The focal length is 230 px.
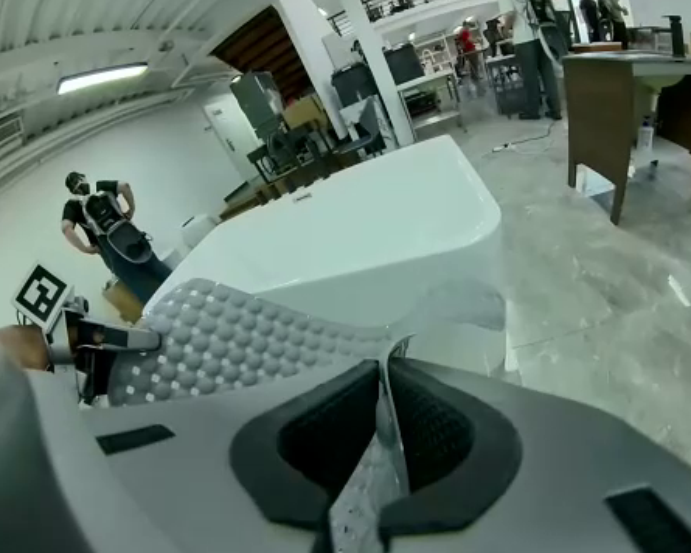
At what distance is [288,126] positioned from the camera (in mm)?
2965

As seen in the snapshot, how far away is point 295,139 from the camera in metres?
2.813

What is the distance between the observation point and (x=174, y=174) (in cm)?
334.8

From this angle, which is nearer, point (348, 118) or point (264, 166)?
point (348, 118)

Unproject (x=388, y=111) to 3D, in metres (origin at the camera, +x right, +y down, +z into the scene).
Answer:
(0.500, -2.093, 2.489)

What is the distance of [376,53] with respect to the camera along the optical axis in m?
2.050

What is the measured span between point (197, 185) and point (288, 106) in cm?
216.3

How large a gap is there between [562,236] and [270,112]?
12.603 ft

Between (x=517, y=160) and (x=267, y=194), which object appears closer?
(x=517, y=160)

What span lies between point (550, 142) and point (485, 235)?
211.4 cm

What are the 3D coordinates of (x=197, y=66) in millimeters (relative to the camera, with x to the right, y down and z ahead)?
(-2559, -3217, 2635)

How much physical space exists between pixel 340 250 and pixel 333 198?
0.873 ft

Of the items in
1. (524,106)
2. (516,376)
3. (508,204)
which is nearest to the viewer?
(516,376)

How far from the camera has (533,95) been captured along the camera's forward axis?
1619 millimetres

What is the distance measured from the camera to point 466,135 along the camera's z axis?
2.191 metres

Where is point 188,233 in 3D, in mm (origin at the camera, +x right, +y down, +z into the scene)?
(-2486, -596, 3403)

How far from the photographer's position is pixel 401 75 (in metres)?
2.305

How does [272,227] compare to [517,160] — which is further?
[517,160]

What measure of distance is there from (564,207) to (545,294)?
0.620m

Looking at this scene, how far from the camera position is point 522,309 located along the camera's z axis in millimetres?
731

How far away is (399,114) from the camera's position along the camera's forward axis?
8.139 ft

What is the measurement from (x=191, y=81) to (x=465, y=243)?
5.065 meters

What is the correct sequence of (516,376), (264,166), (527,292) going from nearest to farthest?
(516,376) < (527,292) < (264,166)
